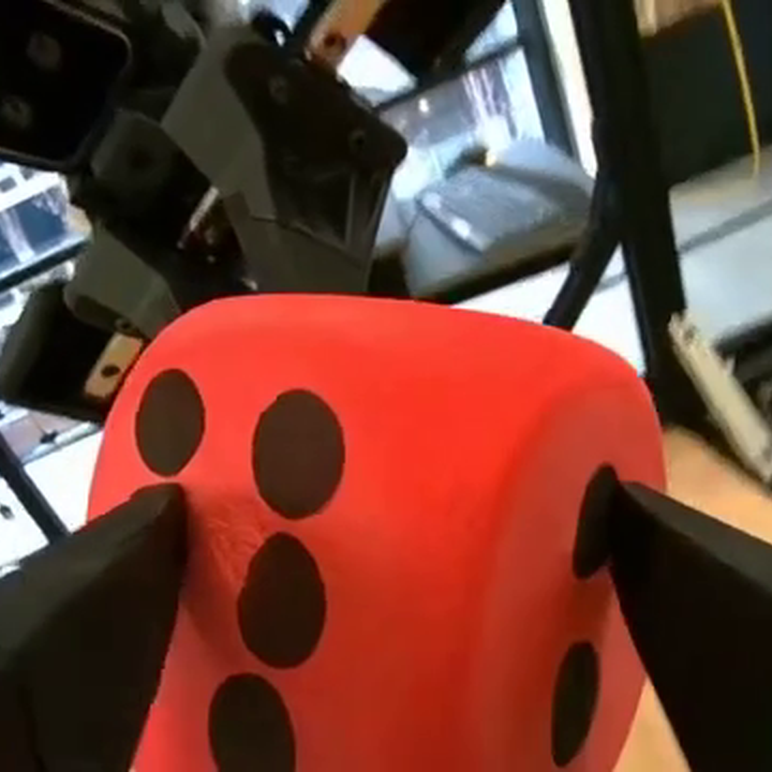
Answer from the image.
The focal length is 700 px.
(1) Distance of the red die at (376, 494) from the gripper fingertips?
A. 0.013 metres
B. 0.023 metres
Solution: B. 0.023 metres
